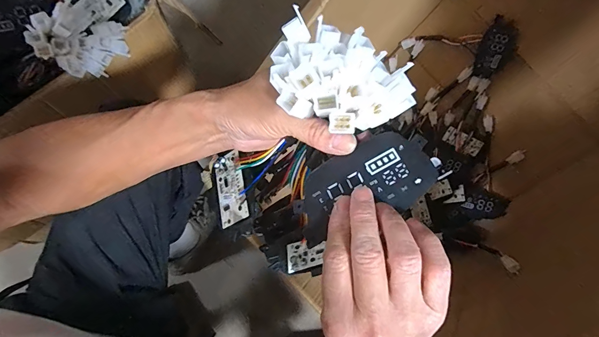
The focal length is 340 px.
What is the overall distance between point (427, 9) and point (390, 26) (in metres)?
0.096

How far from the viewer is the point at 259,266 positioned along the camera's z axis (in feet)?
2.740

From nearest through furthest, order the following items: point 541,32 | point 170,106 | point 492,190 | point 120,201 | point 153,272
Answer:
1. point 170,106
2. point 120,201
3. point 153,272
4. point 541,32
5. point 492,190

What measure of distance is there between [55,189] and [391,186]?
0.991 feet

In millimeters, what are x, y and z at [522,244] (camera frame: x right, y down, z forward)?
(481, 163, 729)

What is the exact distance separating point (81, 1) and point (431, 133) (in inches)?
28.46

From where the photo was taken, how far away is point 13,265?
30.15 inches

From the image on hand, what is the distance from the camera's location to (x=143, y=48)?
508 mm

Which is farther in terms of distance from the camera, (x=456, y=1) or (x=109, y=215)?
(x=456, y=1)

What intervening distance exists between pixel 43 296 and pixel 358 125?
0.466 meters

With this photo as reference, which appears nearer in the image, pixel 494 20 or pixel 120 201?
pixel 120 201

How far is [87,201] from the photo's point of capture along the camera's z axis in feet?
1.124

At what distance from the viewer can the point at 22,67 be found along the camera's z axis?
48.6 centimetres

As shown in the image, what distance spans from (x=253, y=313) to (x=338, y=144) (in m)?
0.679

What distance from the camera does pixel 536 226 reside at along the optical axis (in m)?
0.718

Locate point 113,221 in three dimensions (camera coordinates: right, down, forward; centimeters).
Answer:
(-23.0, 6.5, 41.6)

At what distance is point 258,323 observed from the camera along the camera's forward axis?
0.806 m

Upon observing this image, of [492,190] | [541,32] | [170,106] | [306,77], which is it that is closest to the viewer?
[306,77]

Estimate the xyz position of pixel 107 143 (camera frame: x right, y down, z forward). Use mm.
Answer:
(-173, -22, 304)

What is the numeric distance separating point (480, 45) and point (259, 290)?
741 millimetres

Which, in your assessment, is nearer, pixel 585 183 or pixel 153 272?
pixel 153 272

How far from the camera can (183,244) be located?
704mm

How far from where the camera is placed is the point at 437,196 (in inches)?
30.56
